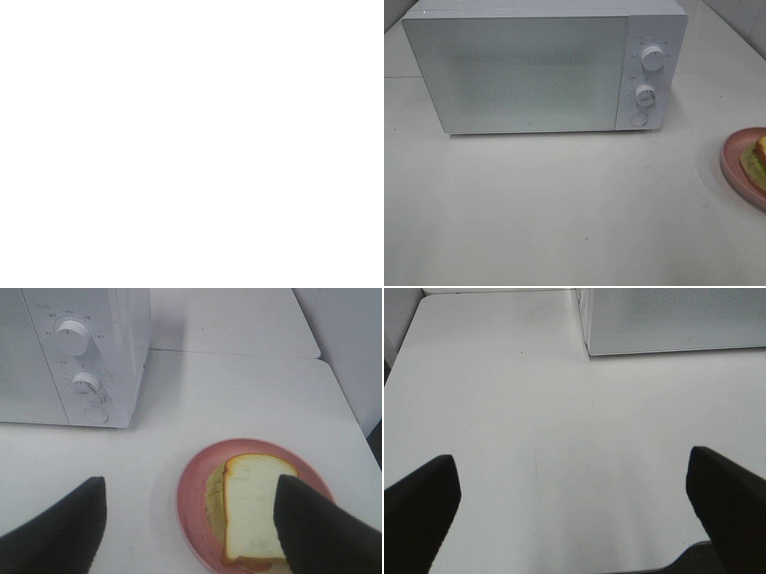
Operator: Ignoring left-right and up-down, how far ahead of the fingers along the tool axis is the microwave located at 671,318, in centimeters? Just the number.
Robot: 38.8
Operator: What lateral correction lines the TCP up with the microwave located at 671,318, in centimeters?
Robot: 15.9 to the right
